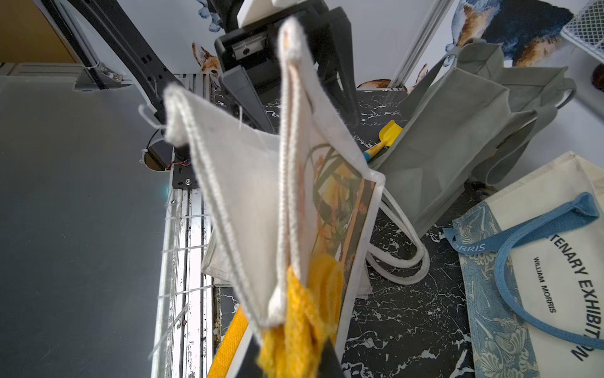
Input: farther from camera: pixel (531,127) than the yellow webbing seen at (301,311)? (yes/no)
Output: yes
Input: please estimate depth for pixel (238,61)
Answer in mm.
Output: 174 millimeters
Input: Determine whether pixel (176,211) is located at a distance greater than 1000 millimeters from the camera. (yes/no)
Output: no
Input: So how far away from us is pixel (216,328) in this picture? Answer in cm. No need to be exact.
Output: 36 centimeters
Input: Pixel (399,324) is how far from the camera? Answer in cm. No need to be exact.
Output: 40 centimeters
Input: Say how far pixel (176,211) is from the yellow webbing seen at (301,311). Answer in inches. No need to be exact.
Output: 18 inches
